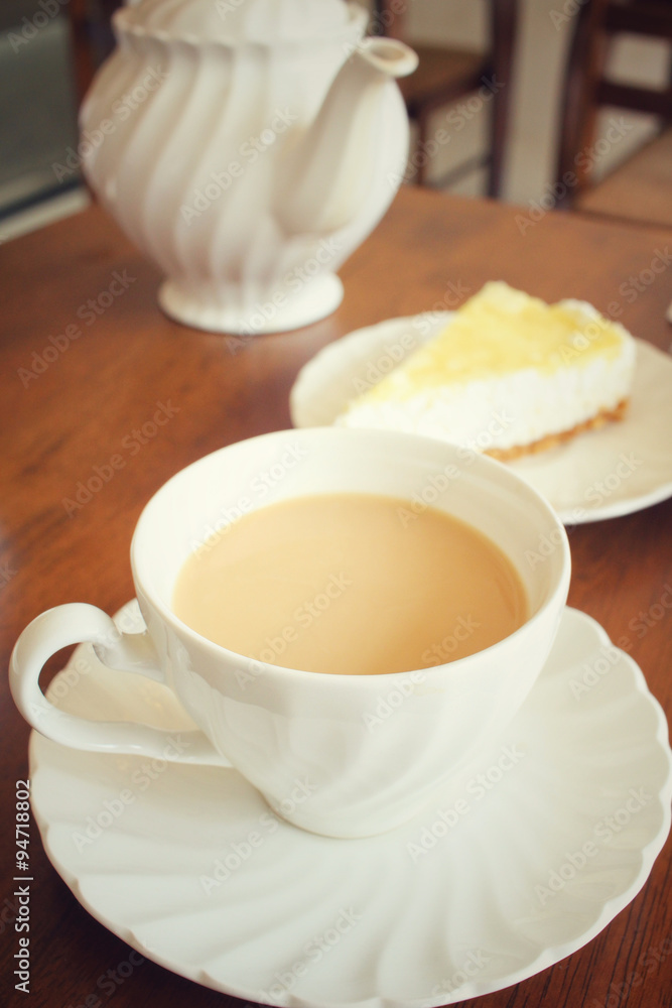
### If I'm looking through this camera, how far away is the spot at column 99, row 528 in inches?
15 inches

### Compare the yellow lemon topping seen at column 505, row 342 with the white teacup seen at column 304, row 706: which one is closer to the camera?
the white teacup

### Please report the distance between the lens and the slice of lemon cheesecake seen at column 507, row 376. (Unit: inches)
17 inches

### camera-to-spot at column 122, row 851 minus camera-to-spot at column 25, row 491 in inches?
-5 inches

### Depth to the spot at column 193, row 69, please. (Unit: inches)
18 inches

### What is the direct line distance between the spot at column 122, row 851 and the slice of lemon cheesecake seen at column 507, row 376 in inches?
8 inches

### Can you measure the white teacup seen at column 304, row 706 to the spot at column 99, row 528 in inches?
5 inches

